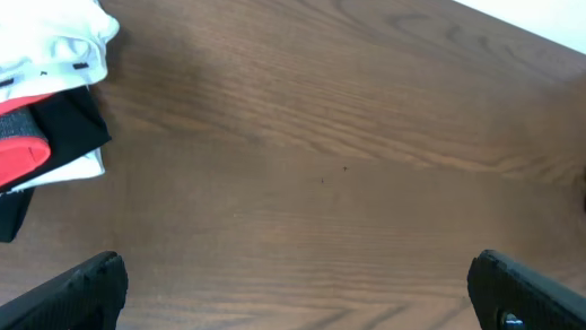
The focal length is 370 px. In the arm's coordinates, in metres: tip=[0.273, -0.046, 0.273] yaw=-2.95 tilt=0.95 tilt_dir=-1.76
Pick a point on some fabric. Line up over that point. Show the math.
Fabric: at (7, 149)
Going straight down, the gripper lands at: (154, 286)
Offset right in the image ≈ -0.114 m
Offset up in the image ≈ 0.078 m
Image right, in the arm's axes = (cos(yaw), sin(yaw)) = (cos(-2.95), sin(-2.95)) = (-0.982, -0.190)
Image up, in the arm's axes = (-sin(yaw), cos(yaw)) = (0.190, -0.982)
Move = offset right × image right + offset up × image up = -0.114 × (-0.982, -0.190) + 0.078 × (0.190, -0.982) = (0.127, -0.055) m
Goal = tip + move = (0.273, -0.046) + (0.127, -0.055) = (0.400, -0.101) m
Distance to move = √(0.127² + (-0.055)²) = 0.138 m
Lined up before the move (within 0.02 m)? 0.138 ≥ 0.02, so no
